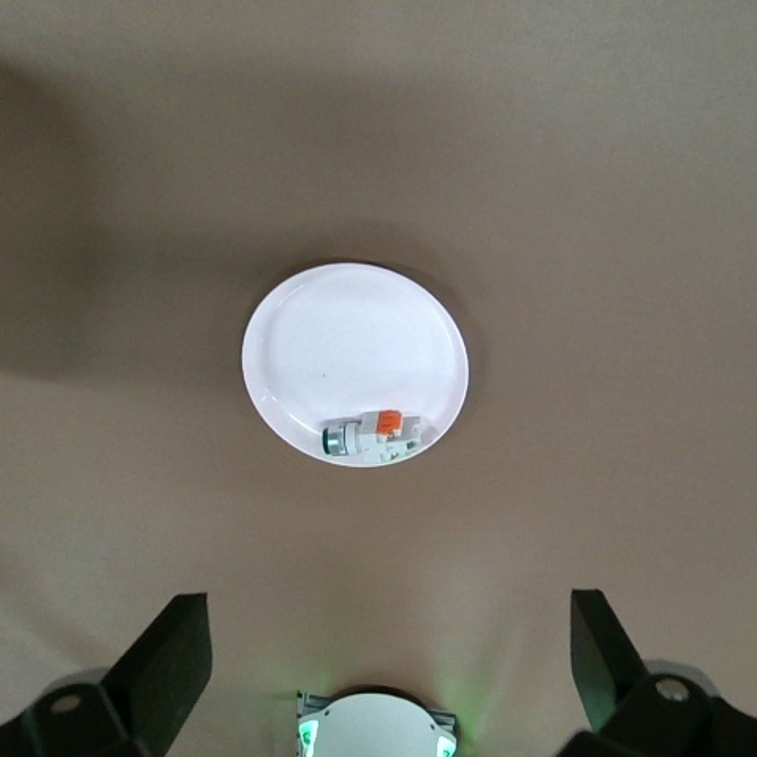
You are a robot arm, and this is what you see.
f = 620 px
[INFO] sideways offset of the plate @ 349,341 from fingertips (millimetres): 53 to the left
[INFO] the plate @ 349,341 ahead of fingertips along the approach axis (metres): 0.346
